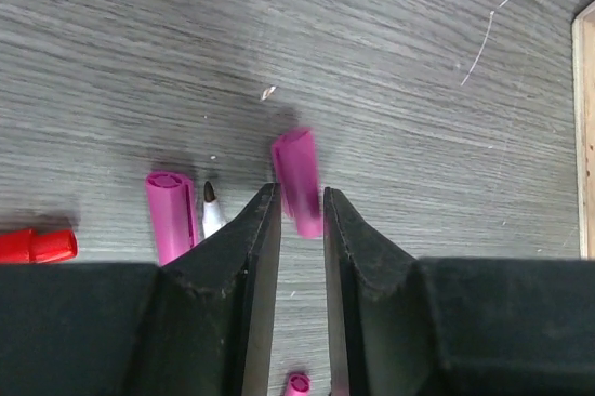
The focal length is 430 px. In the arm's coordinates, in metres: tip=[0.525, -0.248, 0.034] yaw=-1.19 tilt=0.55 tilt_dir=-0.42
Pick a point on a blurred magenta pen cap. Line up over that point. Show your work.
Blurred magenta pen cap: at (296, 171)
Spot straight below the gripper: (299, 193)
Offset right in the picture ≈ -0.001 m
Offset up in the picture ≈ 0.010 m
Picture right, in the arm's axes = (cos(yaw), sin(yaw)) = (cos(-1.19), sin(-1.19)) = (0.372, -0.928)
Picture up, in the arm's axes = (-sin(yaw), cos(yaw)) = (0.928, 0.372)
Move = offset right × picture right + offset up × picture up = -0.001 × (0.372, -0.928) + 0.010 × (0.928, 0.372) = (0.009, 0.005) m
Goal = tip + move = (0.525, -0.248) + (0.009, 0.005) = (0.534, -0.243) m
Length of the move = √(0.009² + 0.005²) = 0.010 m
Lined up to begin with (within 0.02 m)? 0.010 < 0.02, so yes
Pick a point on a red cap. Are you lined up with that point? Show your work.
Red cap: at (14, 245)
Spot straight below the gripper: (299, 193)
Offset right in the picture ≈ -0.087 m
Offset up in the picture ≈ 0.003 m
Picture right, in the arm's axes = (cos(yaw), sin(yaw)) = (cos(-1.19), sin(-1.19)) = (0.372, -0.928)
Picture up, in the arm's axes = (-sin(yaw), cos(yaw)) = (0.928, 0.372)
Move = offset right × picture right + offset up × picture up = -0.087 × (0.372, -0.928) + 0.003 × (0.928, 0.372) = (-0.030, 0.082) m
Goal = tip + move = (0.525, -0.248) + (-0.030, 0.082) = (0.495, -0.166) m
Length of the move = √((-0.030)² + 0.082²) = 0.087 m
Lined up (within 0.02 m)? 0.087 ≥ 0.02, so no
